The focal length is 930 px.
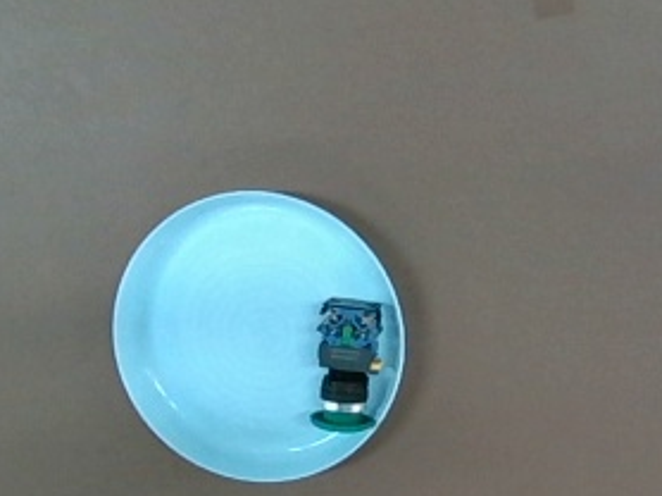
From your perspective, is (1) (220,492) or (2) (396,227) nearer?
(2) (396,227)

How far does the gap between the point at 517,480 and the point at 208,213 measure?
25.8cm

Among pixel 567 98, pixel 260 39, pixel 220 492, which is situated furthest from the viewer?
pixel 220 492

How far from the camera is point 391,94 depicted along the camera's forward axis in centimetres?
56.4

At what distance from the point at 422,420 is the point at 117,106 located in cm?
27.6

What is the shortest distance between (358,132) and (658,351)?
22.9 cm

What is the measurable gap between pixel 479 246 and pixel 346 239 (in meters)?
0.082

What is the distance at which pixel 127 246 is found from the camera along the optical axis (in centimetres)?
61.6

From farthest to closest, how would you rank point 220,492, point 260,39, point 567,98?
point 220,492
point 260,39
point 567,98

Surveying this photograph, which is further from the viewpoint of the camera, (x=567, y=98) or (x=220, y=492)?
(x=220, y=492)

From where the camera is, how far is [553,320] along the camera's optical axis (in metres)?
0.559

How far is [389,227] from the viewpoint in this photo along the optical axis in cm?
57.5

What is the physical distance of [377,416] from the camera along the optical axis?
22.51 inches

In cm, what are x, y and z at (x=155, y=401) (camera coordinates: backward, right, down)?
(-61.0, -11.0, 9.9)

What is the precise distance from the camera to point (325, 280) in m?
0.585

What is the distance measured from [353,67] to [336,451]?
23.9cm

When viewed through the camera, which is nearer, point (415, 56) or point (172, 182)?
point (415, 56)

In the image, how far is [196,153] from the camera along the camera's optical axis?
59.7cm

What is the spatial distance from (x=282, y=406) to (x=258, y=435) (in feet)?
0.083

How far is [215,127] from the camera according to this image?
592 mm

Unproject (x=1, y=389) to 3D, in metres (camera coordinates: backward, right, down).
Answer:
(-0.649, -0.217, 0.095)

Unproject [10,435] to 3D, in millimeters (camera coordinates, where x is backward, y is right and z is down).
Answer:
(-652, -213, 126)

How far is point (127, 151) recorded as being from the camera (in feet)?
1.991
